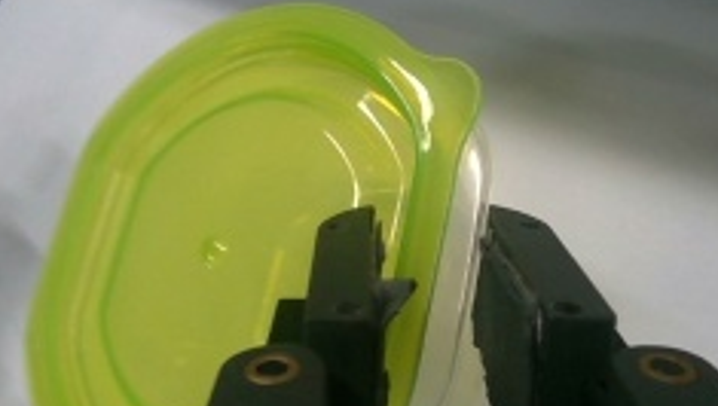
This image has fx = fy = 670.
Looking at this photo, what's the depth of the point at (585, 380)? Roughly is fine. Answer: Approx. 7 cm
Which has the larger distance to the camera, the point at (410, 38) or the point at (487, 145)? Answer: The point at (410, 38)
Which is farther from the spot the photo was taken from, the point at (22, 203) or the point at (432, 47)? Answer: The point at (22, 203)
Estimate how far the point at (643, 10) lies from the point at (432, 47) in the physical scene. Roughly is fine. Answer: Approx. 6 cm
From the camera's point of view, is the point at (10, 288) or the point at (643, 10) farther away? Answer: The point at (10, 288)
